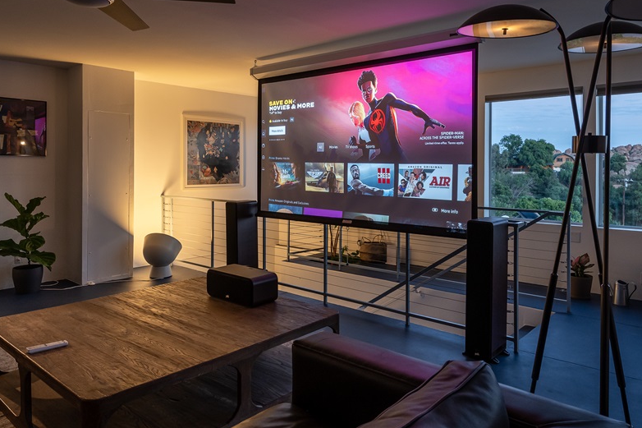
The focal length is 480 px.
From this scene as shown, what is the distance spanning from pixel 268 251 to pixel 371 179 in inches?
152

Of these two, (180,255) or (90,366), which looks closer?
(90,366)

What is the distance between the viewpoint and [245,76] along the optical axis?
5848 mm

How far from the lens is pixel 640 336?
3.78 m

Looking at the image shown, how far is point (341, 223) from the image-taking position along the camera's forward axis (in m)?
4.51

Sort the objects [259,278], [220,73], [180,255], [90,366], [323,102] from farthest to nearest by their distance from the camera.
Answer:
[180,255] → [220,73] → [323,102] → [259,278] → [90,366]

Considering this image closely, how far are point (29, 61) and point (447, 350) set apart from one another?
197 inches

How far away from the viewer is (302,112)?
4763 millimetres

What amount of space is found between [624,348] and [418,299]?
232 centimetres

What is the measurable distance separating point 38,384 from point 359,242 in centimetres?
487

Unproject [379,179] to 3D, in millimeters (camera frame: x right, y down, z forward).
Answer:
(528, -317, 4239)

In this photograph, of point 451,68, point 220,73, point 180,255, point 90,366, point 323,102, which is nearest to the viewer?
point 90,366

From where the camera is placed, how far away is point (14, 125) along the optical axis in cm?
516

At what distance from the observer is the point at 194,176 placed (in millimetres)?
6717

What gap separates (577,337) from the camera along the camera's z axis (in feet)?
12.4

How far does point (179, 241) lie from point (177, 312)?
11.3 feet

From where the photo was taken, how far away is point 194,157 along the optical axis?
6686 millimetres

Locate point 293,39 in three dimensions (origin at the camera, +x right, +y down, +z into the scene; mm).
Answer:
(-235, -1522, 4050)

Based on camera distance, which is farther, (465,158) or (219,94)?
(219,94)

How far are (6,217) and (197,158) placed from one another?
7.63 ft

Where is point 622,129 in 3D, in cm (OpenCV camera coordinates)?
(317, -89, 484)

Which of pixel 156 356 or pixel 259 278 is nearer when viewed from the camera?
pixel 156 356

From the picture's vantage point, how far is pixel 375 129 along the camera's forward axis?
422cm
